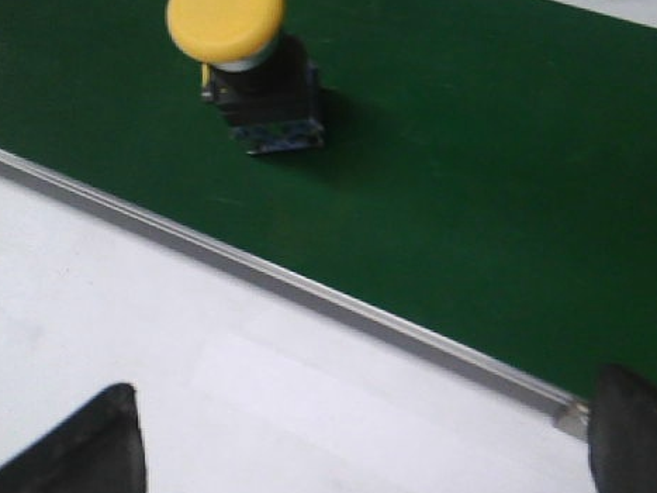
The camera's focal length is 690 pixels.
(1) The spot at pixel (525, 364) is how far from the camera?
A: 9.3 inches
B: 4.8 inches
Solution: A
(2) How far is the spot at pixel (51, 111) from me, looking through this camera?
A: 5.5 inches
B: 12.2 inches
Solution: B
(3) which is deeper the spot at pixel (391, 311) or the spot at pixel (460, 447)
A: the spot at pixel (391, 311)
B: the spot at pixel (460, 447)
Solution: B
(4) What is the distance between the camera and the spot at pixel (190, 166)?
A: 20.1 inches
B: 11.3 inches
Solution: B
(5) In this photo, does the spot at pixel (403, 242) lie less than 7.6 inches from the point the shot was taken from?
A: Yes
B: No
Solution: B
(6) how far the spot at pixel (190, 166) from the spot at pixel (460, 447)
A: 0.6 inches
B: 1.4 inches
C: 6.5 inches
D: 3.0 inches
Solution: C
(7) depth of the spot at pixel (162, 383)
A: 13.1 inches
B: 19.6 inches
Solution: A
